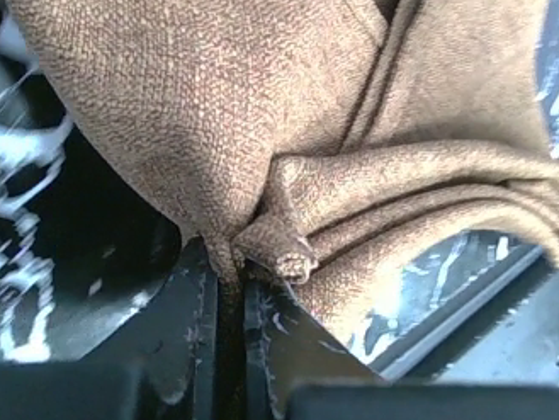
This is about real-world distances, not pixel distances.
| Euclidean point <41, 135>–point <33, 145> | 0.1 inches |
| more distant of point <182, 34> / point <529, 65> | point <529, 65> |
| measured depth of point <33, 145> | 5.1 inches |
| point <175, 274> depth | 4.7 inches |
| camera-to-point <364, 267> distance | 6.6 inches |
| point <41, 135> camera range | 5.1 inches |
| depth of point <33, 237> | 5.4 inches |
